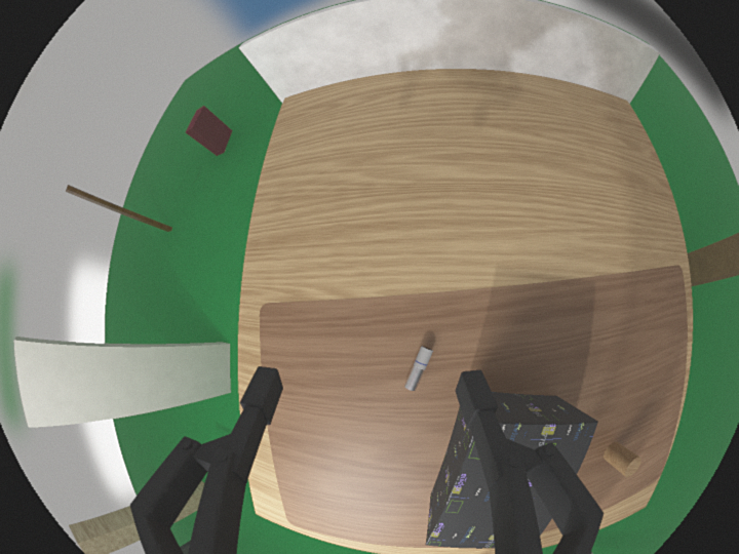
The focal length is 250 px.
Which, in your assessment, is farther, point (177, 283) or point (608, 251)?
point (177, 283)

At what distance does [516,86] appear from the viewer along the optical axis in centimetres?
28.5

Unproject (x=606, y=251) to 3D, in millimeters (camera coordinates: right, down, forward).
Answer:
(313, -33, 219)

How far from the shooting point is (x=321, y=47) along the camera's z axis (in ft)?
0.95

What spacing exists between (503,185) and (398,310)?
20.9 centimetres

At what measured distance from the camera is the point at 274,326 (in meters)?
0.32

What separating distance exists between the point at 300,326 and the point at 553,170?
0.41 meters

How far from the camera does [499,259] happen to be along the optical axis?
0.850ft

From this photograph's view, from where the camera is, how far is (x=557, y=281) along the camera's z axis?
0.770 ft

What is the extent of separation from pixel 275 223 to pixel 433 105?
30.9 centimetres

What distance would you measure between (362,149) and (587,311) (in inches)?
14.84

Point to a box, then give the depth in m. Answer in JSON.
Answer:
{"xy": [467, 478], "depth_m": 0.145}

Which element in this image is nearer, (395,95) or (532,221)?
(532,221)

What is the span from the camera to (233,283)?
1.41m

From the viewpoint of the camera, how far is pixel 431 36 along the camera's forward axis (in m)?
0.26

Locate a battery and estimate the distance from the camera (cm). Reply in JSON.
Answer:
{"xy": [418, 368], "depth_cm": 24.9}

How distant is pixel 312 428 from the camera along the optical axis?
27.9 cm

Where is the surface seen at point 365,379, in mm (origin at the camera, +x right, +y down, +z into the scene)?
(-4, 120, 274)
